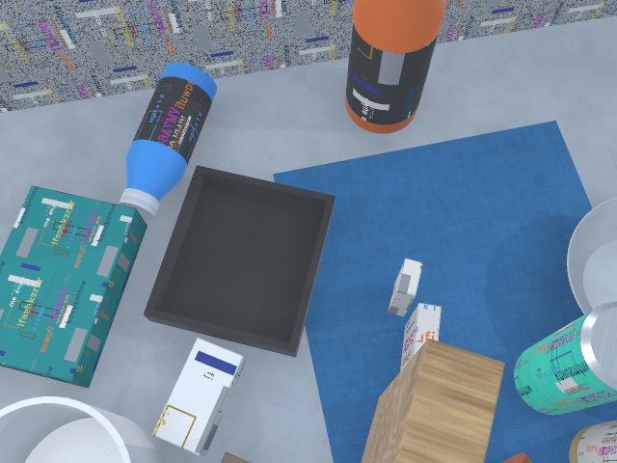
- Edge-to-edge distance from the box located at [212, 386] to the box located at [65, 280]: 7cm
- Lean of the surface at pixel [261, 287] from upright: 90°
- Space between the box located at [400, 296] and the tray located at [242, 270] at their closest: 6cm
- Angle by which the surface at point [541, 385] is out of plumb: 0°
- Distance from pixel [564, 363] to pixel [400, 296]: 12cm
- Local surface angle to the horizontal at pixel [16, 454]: 89°
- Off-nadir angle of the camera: 22°
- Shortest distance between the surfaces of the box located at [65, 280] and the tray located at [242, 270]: 3cm
